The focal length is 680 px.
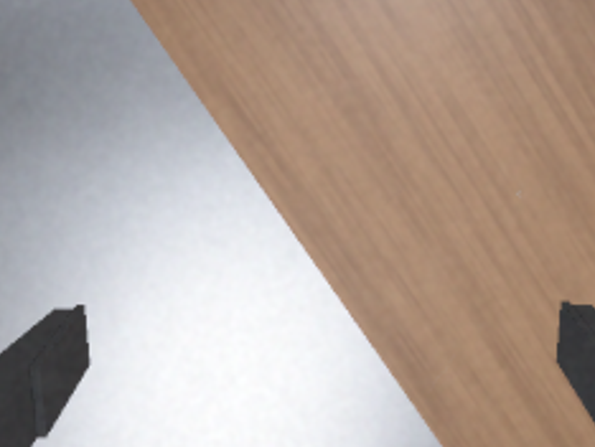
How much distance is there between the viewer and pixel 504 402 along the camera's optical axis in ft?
0.676

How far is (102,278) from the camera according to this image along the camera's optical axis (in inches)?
7.90

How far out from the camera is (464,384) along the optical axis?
20.5cm

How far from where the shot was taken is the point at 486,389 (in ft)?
0.673

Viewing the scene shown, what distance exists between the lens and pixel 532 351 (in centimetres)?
20.1

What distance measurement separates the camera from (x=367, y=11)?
0.569 ft

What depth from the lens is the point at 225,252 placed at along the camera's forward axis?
0.645 feet

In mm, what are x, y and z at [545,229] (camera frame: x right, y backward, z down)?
(69, -189, 2)

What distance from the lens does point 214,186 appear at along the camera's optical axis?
0.191m

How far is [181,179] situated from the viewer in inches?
7.50
